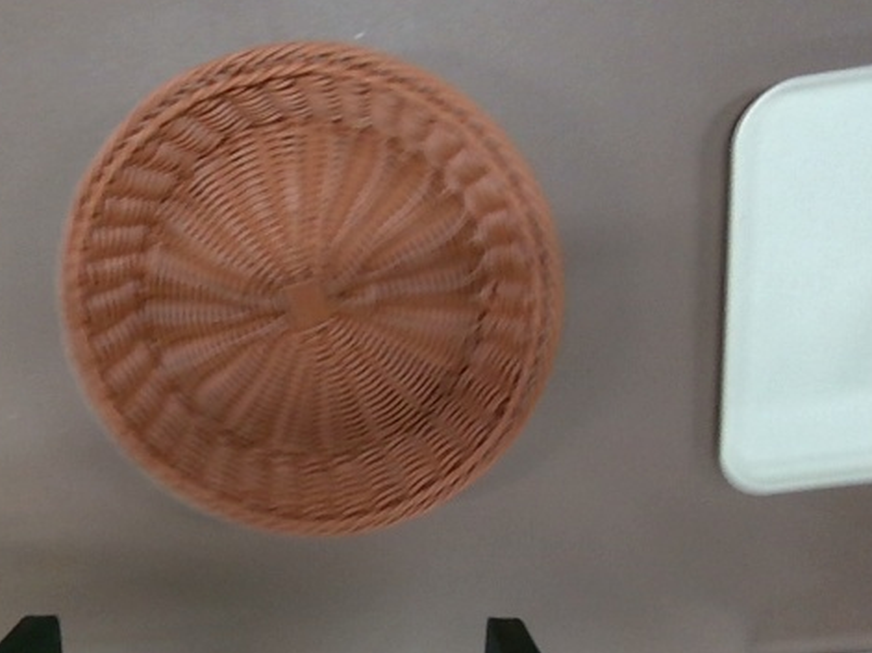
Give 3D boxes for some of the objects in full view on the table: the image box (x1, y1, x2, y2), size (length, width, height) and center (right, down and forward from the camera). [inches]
round wicker basket: [63, 44, 563, 535], [11.0, 10.9, 2.4], [-3.0, -0.5, 17.2] in

